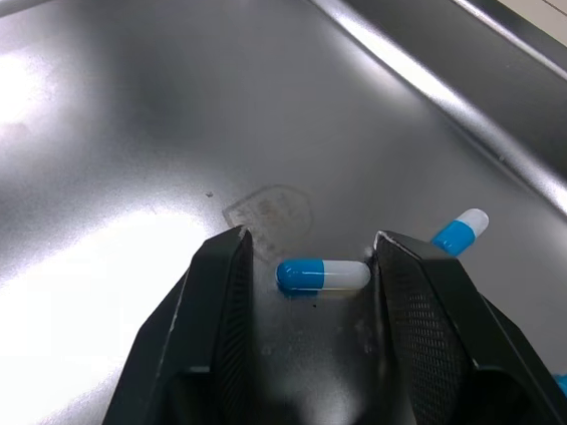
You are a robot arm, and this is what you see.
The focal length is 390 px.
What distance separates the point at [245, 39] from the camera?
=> Its depth is about 13.9 centimeters.
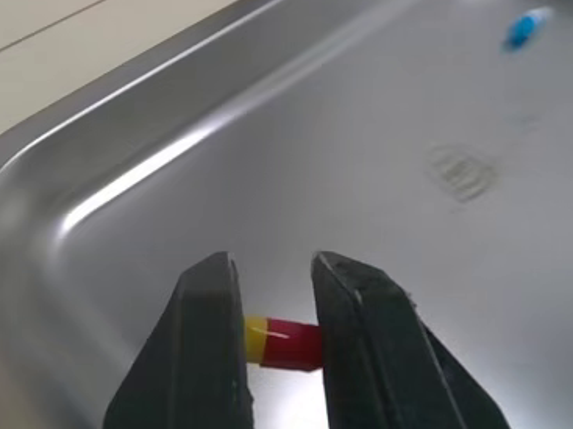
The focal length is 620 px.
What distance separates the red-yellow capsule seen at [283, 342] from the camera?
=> Its depth is about 9.1 centimeters.
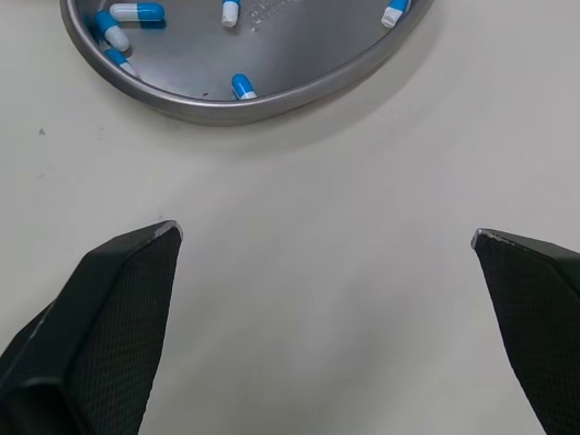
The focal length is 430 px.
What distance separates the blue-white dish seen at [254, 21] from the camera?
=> Its depth is about 19.9 centimeters.
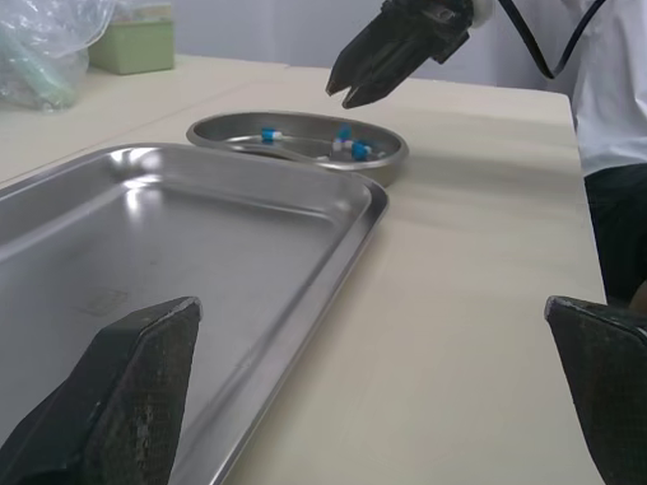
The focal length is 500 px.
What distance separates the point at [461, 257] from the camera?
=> Its depth is about 28.6 centimeters.
